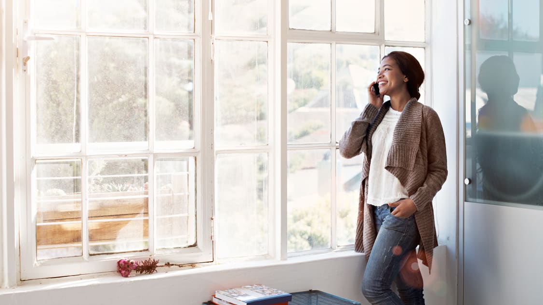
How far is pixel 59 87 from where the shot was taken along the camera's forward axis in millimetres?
2565

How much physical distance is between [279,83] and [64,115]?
109cm

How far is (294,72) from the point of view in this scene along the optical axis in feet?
10.2

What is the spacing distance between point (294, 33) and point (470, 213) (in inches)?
58.4

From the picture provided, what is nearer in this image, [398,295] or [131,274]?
[131,274]

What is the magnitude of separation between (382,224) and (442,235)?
2.40 feet

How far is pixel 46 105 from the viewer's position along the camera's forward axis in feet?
8.33

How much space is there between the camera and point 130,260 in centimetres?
267

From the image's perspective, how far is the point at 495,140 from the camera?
10.3 ft

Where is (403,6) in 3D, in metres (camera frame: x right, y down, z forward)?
(0.82, -0.91, 3.45)

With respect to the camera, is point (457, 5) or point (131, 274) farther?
point (457, 5)

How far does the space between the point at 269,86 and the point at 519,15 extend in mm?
1398

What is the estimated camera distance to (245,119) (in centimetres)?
298

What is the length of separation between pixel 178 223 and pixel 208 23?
3.40 feet

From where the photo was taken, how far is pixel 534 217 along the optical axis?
2.94 meters

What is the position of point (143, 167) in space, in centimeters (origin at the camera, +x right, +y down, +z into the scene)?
(-63, 7, 273)

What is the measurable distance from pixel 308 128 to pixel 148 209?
3.34ft

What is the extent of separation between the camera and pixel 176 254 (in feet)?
9.18

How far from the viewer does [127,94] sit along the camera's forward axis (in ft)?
8.86

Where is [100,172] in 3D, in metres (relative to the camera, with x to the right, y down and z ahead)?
(-0.82, 0.10, 2.65)

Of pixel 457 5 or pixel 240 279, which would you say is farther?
pixel 457 5
